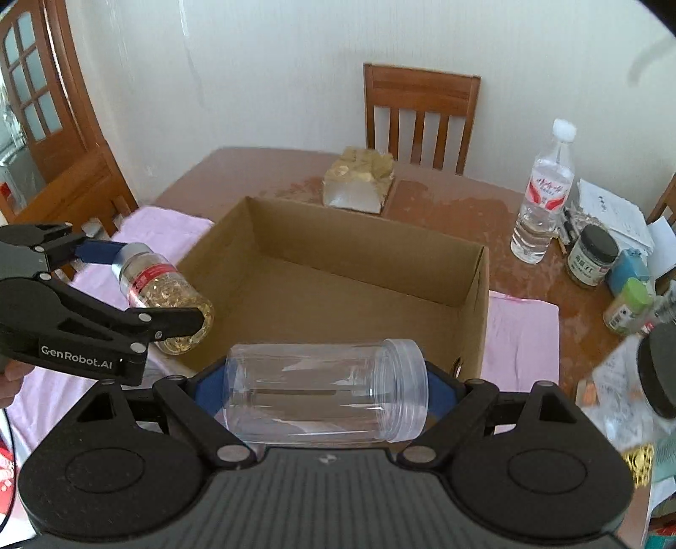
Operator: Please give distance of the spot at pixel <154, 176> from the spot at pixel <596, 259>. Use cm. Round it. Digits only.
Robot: 207
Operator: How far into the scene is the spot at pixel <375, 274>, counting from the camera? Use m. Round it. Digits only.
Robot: 0.37
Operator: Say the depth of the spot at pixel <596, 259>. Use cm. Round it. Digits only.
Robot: 32
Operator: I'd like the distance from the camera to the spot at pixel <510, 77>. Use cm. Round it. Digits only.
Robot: 70
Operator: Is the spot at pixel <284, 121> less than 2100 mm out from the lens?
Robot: yes
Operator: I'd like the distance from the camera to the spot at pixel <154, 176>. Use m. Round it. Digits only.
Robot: 1.65
